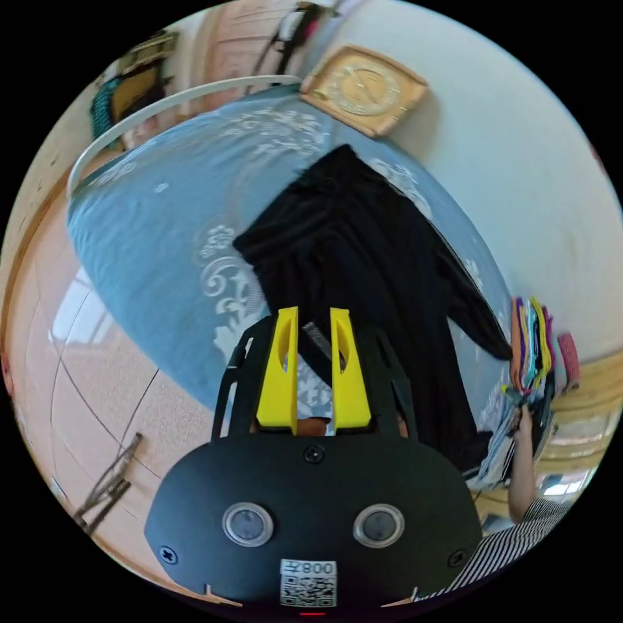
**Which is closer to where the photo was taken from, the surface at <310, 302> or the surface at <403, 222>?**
surface at <310, 302>

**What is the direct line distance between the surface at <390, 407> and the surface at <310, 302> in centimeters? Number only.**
18.6

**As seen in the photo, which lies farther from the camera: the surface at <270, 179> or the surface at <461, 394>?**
surface at <461, 394>

